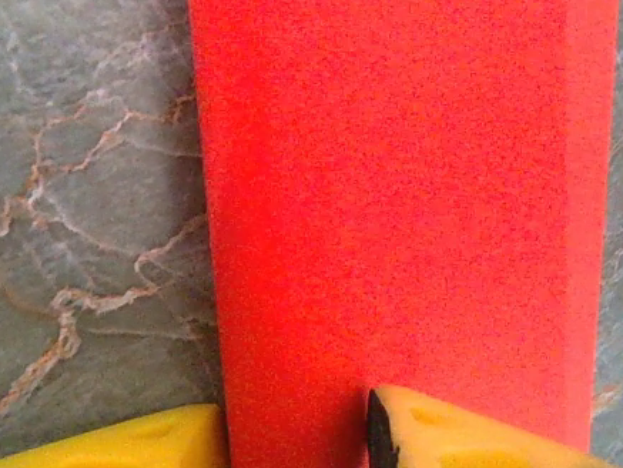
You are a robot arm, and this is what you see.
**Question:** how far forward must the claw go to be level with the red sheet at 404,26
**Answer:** ~1 inch.

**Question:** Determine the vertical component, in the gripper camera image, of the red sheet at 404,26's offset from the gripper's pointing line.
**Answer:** 2 inches up.

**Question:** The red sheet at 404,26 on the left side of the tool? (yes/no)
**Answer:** No.

